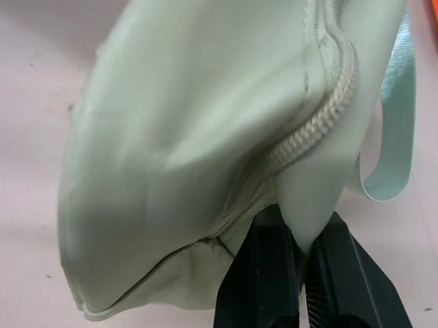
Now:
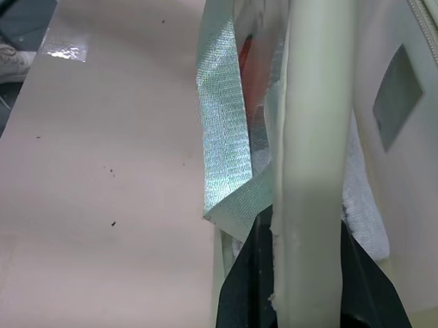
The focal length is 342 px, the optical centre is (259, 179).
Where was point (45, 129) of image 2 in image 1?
out of view
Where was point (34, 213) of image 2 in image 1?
out of view
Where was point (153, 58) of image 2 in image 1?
out of view
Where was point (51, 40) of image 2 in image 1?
out of view
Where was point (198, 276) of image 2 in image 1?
[53, 168]
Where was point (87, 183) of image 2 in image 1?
out of view
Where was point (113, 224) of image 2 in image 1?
out of view
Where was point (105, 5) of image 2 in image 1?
out of view
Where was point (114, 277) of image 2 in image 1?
out of view
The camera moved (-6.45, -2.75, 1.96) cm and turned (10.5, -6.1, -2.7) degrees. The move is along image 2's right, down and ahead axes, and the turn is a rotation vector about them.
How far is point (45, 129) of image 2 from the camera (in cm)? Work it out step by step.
Match in image 1: out of view, so can't triangulate
Estimated depth ~ 20.4 cm
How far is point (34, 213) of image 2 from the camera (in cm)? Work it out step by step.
Match in image 1: out of view, so can't triangulate
Estimated depth ~ 18.0 cm
